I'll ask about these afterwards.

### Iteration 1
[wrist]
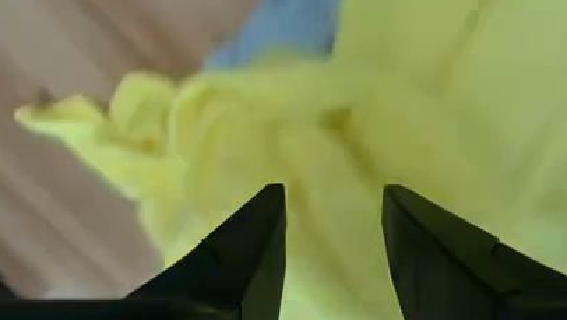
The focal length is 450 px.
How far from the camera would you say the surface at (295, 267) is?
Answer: Estimated at 16.1 centimetres.

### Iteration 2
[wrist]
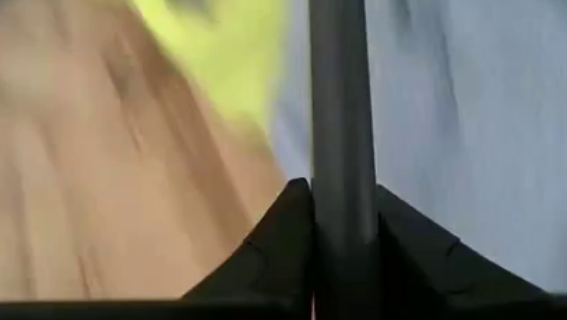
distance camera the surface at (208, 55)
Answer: Approximately 30.5 centimetres.
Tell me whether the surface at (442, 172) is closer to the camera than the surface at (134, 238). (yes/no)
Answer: Yes.
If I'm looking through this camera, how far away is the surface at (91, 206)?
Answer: I'd estimate 35.4 centimetres.

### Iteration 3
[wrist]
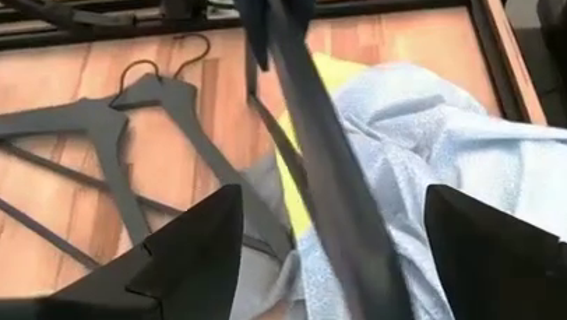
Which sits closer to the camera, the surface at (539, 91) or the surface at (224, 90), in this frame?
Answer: Looks like the surface at (224, 90).
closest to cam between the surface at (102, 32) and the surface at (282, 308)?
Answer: The surface at (282, 308) sits closer.
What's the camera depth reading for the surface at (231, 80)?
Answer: Its depth is about 54.8 centimetres.
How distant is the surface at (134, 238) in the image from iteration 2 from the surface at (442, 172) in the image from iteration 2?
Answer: They're about 22.0 centimetres apart.
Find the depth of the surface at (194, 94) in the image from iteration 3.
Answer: Around 54.0 centimetres.
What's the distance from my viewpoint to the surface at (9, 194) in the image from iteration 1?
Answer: Approximately 38.8 centimetres.
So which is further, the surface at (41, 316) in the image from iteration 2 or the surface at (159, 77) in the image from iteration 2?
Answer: The surface at (159, 77) in the image from iteration 2 lies farther out.
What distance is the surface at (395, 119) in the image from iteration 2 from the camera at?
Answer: The depth is 20.6 centimetres.
